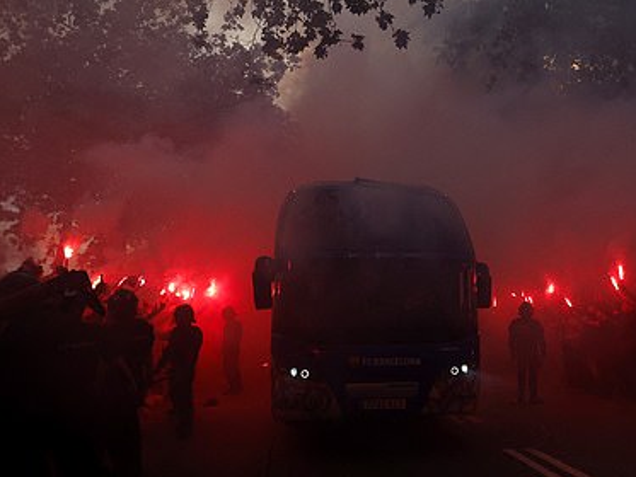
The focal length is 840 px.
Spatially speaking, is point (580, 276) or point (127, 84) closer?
point (580, 276)

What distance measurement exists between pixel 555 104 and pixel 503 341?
8119 millimetres

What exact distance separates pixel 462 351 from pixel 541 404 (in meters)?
4.67

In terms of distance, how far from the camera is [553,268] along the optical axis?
2100 centimetres

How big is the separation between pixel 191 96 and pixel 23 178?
214 inches

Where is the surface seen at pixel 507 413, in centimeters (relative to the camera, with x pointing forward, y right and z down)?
(1227, 276, 255)

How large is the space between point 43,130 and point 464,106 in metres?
11.9

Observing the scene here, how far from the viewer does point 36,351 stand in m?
5.69

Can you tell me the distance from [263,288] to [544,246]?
13201 millimetres

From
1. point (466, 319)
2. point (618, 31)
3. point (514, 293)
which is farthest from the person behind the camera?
point (514, 293)

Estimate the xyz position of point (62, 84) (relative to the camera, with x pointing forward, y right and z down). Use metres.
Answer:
(23.76, -6.98, -4.26)

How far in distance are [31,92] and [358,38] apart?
16.2m

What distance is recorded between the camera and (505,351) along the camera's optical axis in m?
25.0

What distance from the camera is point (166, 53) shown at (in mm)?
25703

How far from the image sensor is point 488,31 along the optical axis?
23.3 m

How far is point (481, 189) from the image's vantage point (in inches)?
844

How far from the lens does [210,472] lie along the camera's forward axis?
8126 millimetres

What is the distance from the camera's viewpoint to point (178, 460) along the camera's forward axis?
348 inches

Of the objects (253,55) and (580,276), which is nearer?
(580,276)

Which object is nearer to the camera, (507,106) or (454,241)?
(454,241)

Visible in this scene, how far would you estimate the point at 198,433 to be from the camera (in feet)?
35.6

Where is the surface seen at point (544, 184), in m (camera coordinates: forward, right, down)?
(20.15, 5.53, -1.30)

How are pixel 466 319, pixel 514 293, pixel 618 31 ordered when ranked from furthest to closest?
pixel 514 293, pixel 618 31, pixel 466 319
